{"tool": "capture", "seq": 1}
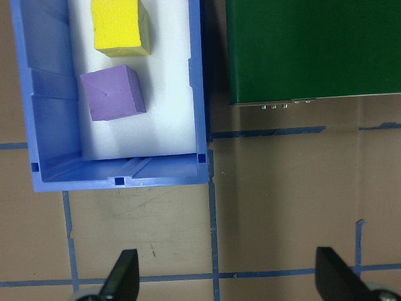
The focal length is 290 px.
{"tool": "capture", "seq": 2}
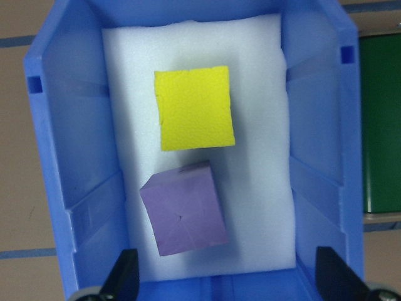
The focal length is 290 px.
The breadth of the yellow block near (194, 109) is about 5 centimetres.
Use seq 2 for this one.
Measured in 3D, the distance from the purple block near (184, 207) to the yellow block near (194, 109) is 8 centimetres.
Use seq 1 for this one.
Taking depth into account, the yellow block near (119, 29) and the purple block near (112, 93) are 8 centimetres apart.
